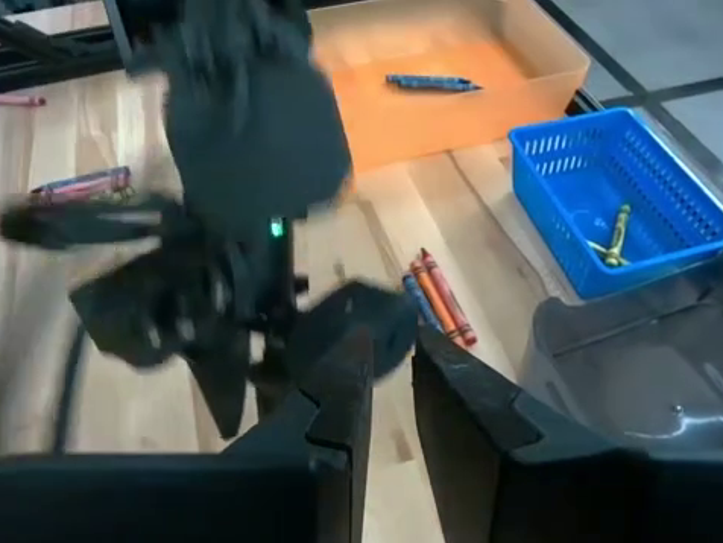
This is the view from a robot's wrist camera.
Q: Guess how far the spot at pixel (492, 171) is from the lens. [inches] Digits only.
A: 18.1
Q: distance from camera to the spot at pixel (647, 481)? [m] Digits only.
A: 0.038
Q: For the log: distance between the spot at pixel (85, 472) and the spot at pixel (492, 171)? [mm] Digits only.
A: 462
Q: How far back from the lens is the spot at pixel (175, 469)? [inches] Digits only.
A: 1.3
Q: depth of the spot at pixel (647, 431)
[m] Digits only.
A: 0.318
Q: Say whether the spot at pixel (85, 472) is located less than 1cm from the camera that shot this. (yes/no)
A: no
